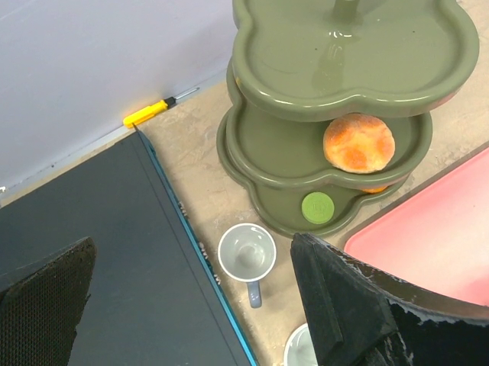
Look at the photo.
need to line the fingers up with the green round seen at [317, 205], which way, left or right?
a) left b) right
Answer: b
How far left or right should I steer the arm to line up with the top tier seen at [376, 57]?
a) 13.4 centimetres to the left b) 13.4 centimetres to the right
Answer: b
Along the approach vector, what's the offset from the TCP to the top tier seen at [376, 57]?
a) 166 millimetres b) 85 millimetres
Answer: a
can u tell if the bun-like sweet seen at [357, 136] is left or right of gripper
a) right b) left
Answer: a
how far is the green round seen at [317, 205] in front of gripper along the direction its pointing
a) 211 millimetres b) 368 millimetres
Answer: a
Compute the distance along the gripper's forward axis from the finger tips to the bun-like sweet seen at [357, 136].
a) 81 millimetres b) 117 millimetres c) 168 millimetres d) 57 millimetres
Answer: c
